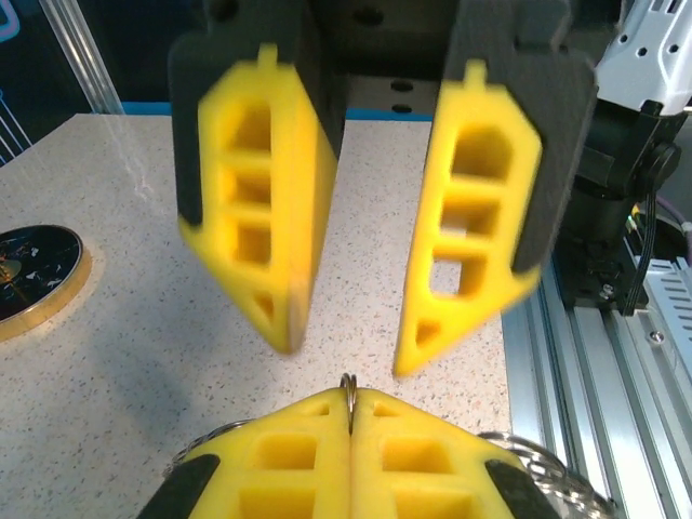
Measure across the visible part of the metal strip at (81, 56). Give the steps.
Real span ≈ 5.3 cm
Opposite edges: (70, 62), (98, 48)
Apparent span = √((98 - 70)² + (62 - 48)²) = 31 px
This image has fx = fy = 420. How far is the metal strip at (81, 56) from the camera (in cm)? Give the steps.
Depth = focal length · real span / apparent span = 420 · 5.3 / 31 = 71.8 cm
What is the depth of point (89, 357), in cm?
36.6
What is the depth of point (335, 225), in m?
0.48
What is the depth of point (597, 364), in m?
0.33
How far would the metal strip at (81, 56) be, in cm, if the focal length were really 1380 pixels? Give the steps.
Depth = focal length · real span / apparent span = 1380 · 5.3 / 31 = 235.9 cm
